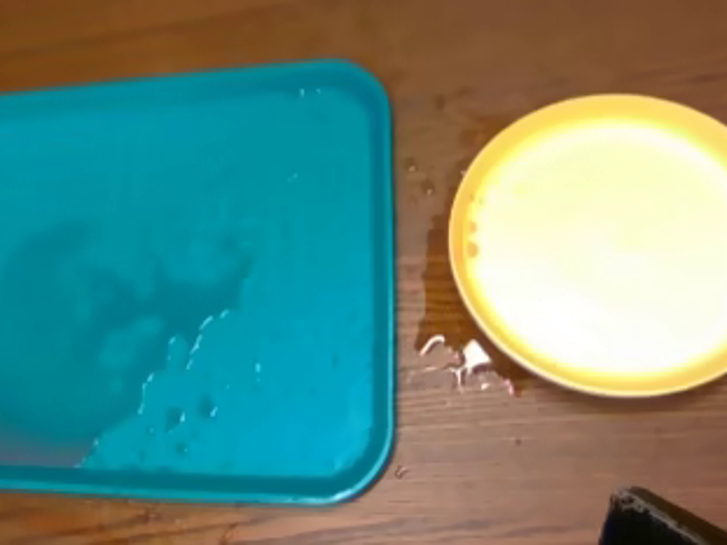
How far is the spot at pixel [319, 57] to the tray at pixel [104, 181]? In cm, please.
18.7
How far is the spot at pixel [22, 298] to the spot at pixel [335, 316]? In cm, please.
23.6
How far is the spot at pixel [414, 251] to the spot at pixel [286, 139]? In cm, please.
12.5
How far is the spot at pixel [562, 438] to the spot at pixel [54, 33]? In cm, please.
49.7
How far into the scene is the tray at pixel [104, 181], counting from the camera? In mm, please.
552
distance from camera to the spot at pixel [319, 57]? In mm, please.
561
